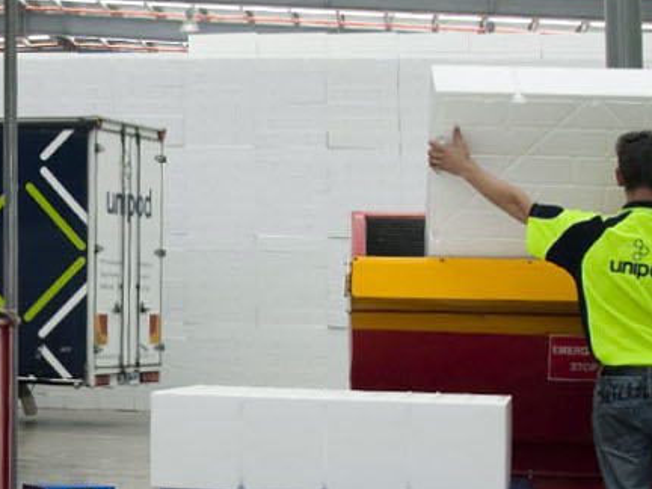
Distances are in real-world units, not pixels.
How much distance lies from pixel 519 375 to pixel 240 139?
12753 mm

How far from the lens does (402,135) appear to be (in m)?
17.2

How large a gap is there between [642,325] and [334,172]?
42.3 feet

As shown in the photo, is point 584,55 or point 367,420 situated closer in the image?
point 367,420

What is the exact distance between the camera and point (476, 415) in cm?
372

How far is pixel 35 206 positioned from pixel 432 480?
36.4ft

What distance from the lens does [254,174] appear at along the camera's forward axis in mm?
17410

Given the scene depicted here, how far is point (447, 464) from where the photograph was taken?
3749 millimetres

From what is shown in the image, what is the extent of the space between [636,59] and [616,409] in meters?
3.60

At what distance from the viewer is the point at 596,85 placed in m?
4.89

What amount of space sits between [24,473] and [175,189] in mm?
5903

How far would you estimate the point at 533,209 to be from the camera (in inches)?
180

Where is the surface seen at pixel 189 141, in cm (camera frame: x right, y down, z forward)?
(-166, -125, 1752)

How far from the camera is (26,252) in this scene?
14.4 meters

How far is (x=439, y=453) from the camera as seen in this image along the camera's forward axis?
3.75 meters

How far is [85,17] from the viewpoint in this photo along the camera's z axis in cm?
2576

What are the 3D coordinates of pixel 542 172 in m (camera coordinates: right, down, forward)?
(0.73, -0.24, 4.86)

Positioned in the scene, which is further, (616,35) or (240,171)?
(240,171)

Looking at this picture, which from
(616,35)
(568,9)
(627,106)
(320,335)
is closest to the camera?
(627,106)

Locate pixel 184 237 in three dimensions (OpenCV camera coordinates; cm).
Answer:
(-171, -8, 1744)

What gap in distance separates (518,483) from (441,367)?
470mm

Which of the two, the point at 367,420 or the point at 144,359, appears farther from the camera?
the point at 144,359

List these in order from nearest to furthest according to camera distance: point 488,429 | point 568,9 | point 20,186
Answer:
1. point 488,429
2. point 20,186
3. point 568,9
